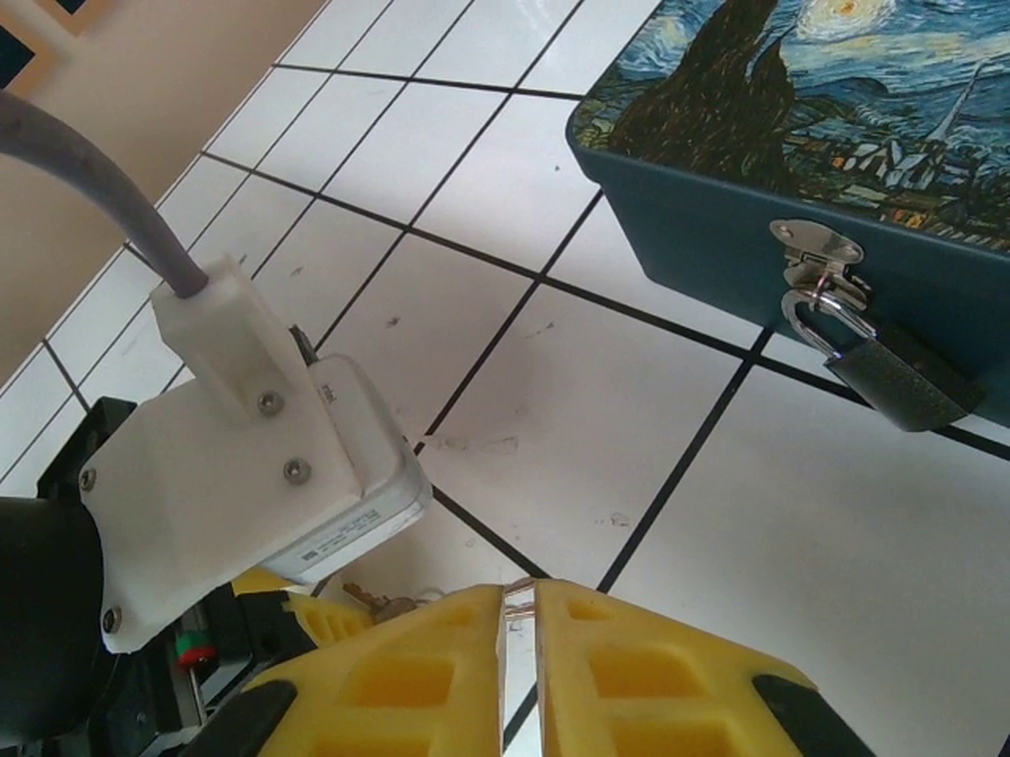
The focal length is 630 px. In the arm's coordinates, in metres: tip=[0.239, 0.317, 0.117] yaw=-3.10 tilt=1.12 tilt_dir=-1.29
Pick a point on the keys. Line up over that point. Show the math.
Keys: at (373, 603)
Going straight down, the gripper lands at: (692, 699)
Offset right in the picture ≈ -0.112 m
Offset up in the picture ≈ 0.041 m
Picture right, in the arm's axes = (cos(yaw), sin(yaw)) = (cos(-3.10), sin(-3.10)) = (-0.999, -0.042)
Picture up, in the arm's axes = (-sin(yaw), cos(yaw)) = (0.042, -0.999)
Move = offset right · picture right + offset up · picture up = -0.112 · (-0.999, -0.042) + 0.041 · (0.042, -0.999) = (0.114, -0.036) m
New position = tip + move = (0.239, 0.317) + (0.114, -0.036) = (0.353, 0.281) m
Distance to move = √(0.114² + (-0.036)²) = 0.120 m
Lined up to begin with (within 0.02 m)? 0.120 ≥ 0.02, so no
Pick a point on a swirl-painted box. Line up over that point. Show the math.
Swirl-painted box: at (789, 158)
Going straight down, the gripper lands at: (692, 699)
Offset right in the picture ≈ 0.061 m
Offset up in the picture ≈ 0.103 m
Picture right, in the arm's axes = (cos(yaw), sin(yaw)) = (cos(-3.10), sin(-3.10)) = (-0.999, -0.042)
Picture up, in the arm's axes = (-sin(yaw), cos(yaw)) = (0.042, -0.999)
Move = offset right · picture right + offset up · picture up = 0.061 · (-0.999, -0.042) + 0.103 · (0.042, -0.999) = (-0.057, -0.105) m
New position = tip + move = (0.239, 0.317) + (-0.057, -0.105) = (0.182, 0.212) m
Distance to move = √((-0.057)² + (-0.105)²) = 0.119 m
Lined up to begin with (within 0.02 m)? 0.119 ≥ 0.02, so no
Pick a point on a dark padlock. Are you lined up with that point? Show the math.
Dark padlock: at (884, 379)
Going straight down, the gripper lands at: (692, 699)
Offset right in the picture ≈ 0.069 m
Offset up in the picture ≈ 0.065 m
Picture right, in the arm's axes = (cos(yaw), sin(yaw)) = (cos(-3.10), sin(-3.10)) = (-0.999, -0.042)
Picture up, in the arm's axes = (-sin(yaw), cos(yaw)) = (0.042, -0.999)
Move = offset right · picture right + offset up · picture up = 0.069 · (-0.999, -0.042) + 0.065 · (0.042, -0.999) = (-0.066, -0.068) m
New position = tip + move = (0.239, 0.317) + (-0.066, -0.068) = (0.173, 0.249) m
Distance to move = √((-0.066)² + (-0.068)²) = 0.095 m
Lined up (within 0.02 m)? 0.095 ≥ 0.02, so no
